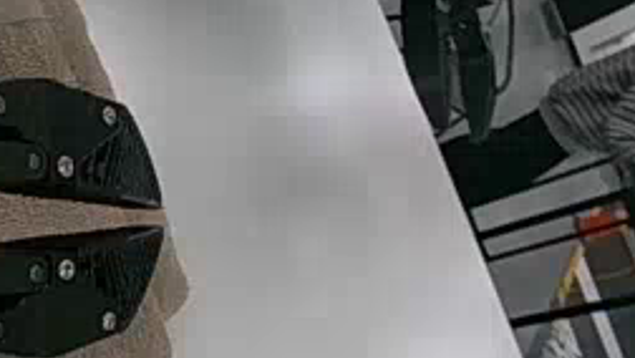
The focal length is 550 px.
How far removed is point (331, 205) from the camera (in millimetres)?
478

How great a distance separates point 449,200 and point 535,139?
153.1 cm

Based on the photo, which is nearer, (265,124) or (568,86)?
(265,124)

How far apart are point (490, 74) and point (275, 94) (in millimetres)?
185

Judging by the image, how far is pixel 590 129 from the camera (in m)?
1.919

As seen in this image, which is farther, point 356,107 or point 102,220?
point 356,107

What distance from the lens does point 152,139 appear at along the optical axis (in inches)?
13.65

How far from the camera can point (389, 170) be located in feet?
1.941

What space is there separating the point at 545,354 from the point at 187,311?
342.1 cm

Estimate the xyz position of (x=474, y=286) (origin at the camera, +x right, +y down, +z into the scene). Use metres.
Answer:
(0.198, 0.134, 0.670)

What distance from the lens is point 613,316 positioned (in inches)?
203.61

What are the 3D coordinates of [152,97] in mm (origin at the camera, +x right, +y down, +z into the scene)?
(-105, -52, 360)

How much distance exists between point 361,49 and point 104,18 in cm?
35.0

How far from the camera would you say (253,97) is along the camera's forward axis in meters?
0.444

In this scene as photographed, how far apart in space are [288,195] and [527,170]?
6.248 feet

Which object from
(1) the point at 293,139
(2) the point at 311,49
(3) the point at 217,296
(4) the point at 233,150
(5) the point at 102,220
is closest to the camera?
(5) the point at 102,220

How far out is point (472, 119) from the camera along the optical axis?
47.1cm

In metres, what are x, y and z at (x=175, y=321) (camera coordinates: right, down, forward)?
(-0.081, 0.081, 0.311)

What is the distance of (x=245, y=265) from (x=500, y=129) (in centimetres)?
202.0

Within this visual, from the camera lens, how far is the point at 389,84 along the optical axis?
0.673m

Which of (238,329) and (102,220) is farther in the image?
(238,329)

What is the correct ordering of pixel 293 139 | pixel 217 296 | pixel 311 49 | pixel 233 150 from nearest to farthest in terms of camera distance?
pixel 217 296, pixel 233 150, pixel 293 139, pixel 311 49

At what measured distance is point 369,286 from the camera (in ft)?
1.574
